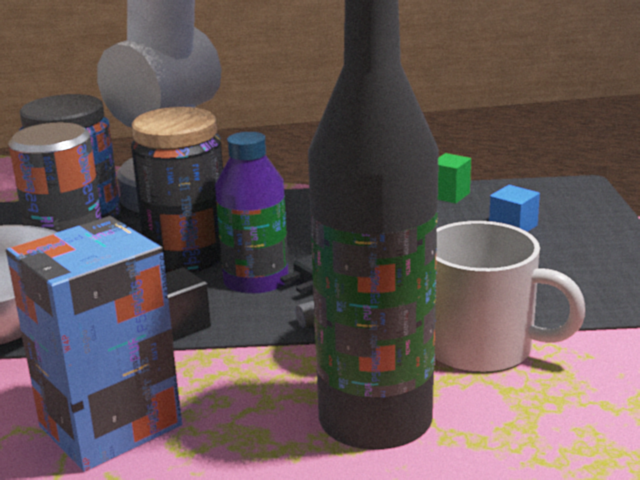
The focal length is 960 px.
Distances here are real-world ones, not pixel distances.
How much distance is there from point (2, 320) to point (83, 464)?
0.149 meters

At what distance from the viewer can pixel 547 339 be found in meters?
0.674

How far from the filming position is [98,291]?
0.559 meters

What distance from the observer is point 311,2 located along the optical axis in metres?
3.639

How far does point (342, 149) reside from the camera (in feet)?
1.739

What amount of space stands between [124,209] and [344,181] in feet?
1.561

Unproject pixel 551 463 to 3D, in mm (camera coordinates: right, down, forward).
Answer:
(141, 137, 588)

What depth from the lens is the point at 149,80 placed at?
0.878m

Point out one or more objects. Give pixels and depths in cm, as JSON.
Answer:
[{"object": "bottle", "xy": [251, 217], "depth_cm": 76.2}, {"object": "block", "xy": [453, 177], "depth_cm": 93.4}]

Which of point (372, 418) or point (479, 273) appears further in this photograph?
point (479, 273)

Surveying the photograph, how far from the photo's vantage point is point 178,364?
0.703m

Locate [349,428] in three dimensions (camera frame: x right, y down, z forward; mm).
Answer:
(19, 118, 604)

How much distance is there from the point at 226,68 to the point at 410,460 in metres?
3.224

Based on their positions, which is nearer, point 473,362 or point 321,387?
point 321,387

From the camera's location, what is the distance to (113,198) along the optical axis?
3.022 ft

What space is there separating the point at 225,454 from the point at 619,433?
251 millimetres

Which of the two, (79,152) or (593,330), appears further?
(79,152)

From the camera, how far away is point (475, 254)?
0.723 meters
